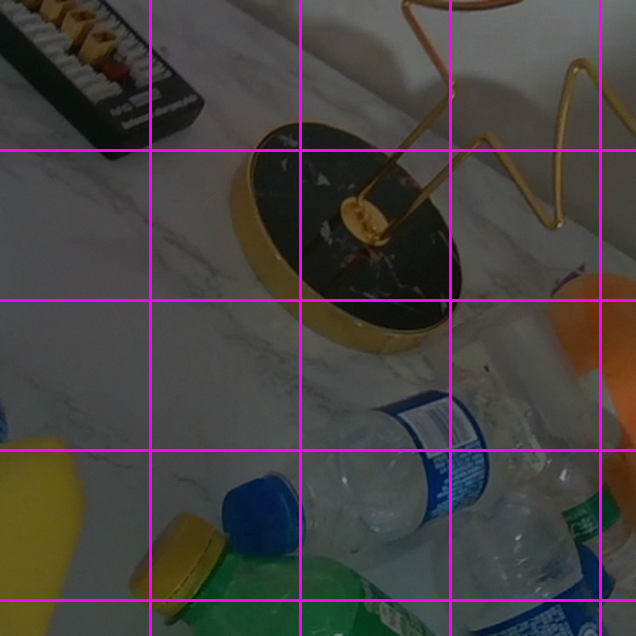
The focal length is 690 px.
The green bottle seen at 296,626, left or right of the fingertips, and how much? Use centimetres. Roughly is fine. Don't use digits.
four centimetres to the left
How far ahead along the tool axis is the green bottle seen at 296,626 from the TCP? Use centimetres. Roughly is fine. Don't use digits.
six centimetres
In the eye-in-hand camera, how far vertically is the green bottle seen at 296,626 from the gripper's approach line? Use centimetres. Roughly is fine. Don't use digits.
thirteen centimetres down
